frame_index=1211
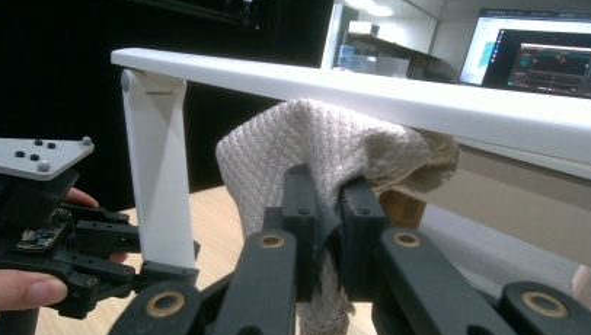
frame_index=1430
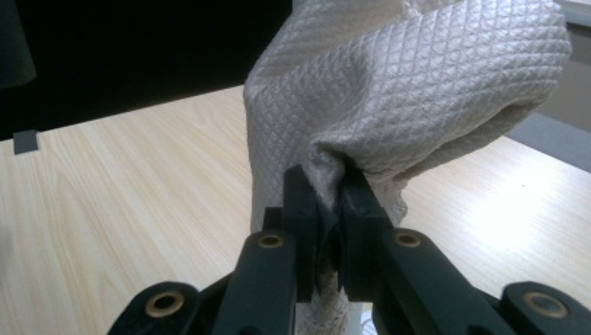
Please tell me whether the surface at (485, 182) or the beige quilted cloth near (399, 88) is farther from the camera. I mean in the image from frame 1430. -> The surface at (485, 182).
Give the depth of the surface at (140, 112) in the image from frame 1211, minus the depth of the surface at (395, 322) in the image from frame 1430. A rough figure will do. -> 0.13 m.
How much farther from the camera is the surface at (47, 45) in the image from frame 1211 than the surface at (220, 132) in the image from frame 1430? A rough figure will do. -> 0.49 m.
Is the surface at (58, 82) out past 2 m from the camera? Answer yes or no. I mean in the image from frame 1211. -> No.
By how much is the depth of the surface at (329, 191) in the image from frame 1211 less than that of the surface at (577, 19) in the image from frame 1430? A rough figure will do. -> 1.11 m.
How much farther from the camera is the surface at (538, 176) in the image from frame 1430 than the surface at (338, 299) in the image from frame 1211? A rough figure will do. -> 0.32 m.
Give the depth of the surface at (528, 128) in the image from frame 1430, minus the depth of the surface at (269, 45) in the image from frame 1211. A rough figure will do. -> 0.53 m.
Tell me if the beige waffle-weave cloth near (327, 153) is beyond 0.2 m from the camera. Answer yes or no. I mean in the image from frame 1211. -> No.
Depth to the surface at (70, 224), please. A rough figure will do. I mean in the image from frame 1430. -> 0.27 m.
